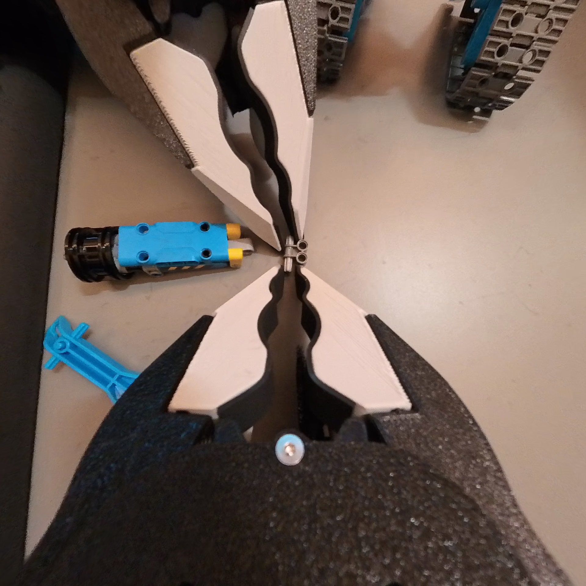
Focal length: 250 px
Point (544, 519) or point (262, 344): which one is nearer the camera?
point (262, 344)
Distance from camera to point (352, 504): does it exceed 33 mm? Yes or no?
yes
what depth is point (367, 70) at
I need it in millimetres. Number only.
192
How far is point (13, 184) from me, looking through this camera, in millimetres? Number only.
148
Kindly provide the distance between point (352, 504) and point (488, 322). I need it in millimetres. Number only.
153
Please report the distance between the lens and point (488, 322). I need it in millimetres. Number only.
150
